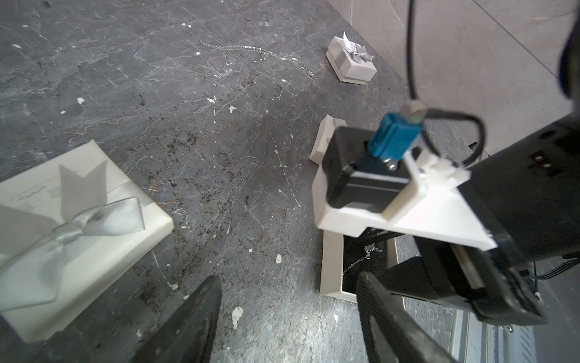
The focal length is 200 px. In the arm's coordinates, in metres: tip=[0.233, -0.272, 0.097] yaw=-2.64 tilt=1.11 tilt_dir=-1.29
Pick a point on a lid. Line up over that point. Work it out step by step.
Lid: pixel (63, 219)
Where the gripper would land: (246, 301)
Error right in the picture ≈ -0.114 m
Error up in the picture ≈ 0.031 m
Picture right, in the arm's axes = (cos(yaw), sin(yaw)) = (cos(-2.64), sin(-2.64)) = (-0.877, -0.481)
Picture up, in the arm's axes = (-sin(yaw), cos(yaw)) = (0.481, -0.877)
Move = error right × picture right + error up × picture up = -0.114 × (-0.877, -0.481) + 0.031 × (0.481, -0.877) = (0.115, 0.028) m
Goal = tip + move = (0.233, -0.272) + (0.115, 0.028) = (0.348, -0.244) m
Length of the move = √(0.115² + 0.028²) = 0.118 m
Already lined up (within 0.02 m)? 0.118 ≥ 0.02, so no
